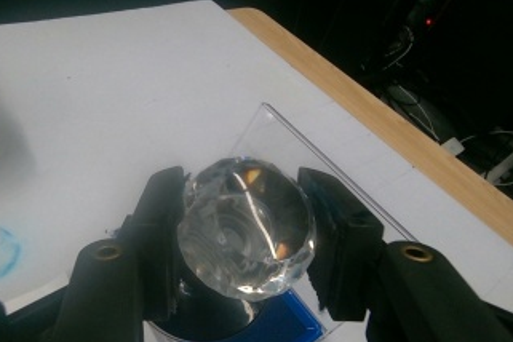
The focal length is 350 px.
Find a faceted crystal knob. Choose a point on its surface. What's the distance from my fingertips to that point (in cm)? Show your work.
Where the fingertips would meet: pixel (239, 207), depth ~ 11.2 cm
Faceted crystal knob: pixel (246, 230), depth ~ 8.8 cm
Ahead = object depth - fingertip depth = 8.8 - 11.2 = -2.4 cm
Right of the fingertips ~ 0.0 cm
Down from the fingertips ~ 0.5 cm
Straight-line distance = sqrt(ahead**2 + right**2 + down**2) = sqrt((-2.4)**2 + 0.0**2 + 0.5**2) = 2.5 cm
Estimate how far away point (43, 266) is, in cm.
23.6
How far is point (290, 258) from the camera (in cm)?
8.5
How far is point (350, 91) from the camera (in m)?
0.477
